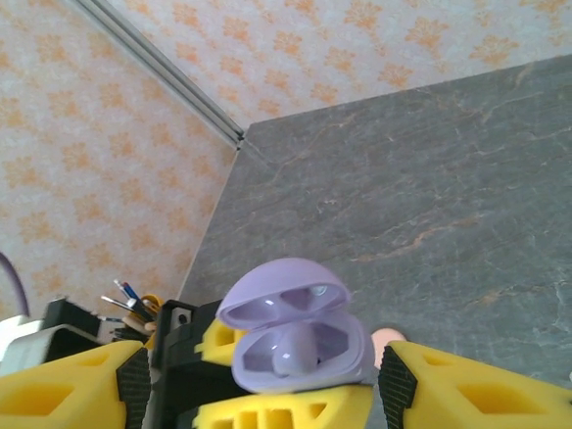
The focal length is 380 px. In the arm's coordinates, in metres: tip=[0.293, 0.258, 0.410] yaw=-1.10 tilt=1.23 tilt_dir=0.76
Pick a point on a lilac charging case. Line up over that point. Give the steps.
Lilac charging case: at (303, 344)
Spot straight below the gripper: (360, 397)
Offset right in the picture: about -0.008 m
Offset up in the picture: about 0.014 m
Picture right, in the arm's axes = (cos(yaw), sin(yaw)) = (cos(-1.10), sin(-1.10)) = (0.454, -0.891)
Picture up, in the arm's axes = (-sin(yaw), cos(yaw)) = (0.891, 0.454)
Move = offset right * picture right + offset up * picture up = -0.008 * (0.454, -0.891) + 0.014 * (0.891, 0.454) = (0.009, 0.013) m
New position = tip + move = (0.293, 0.258) + (0.009, 0.013) = (0.302, 0.271) m
Length of the move = sqrt(0.009^2 + 0.013^2) = 0.016 m
Already lined up (within 0.02 m)? 0.016 < 0.02, so yes
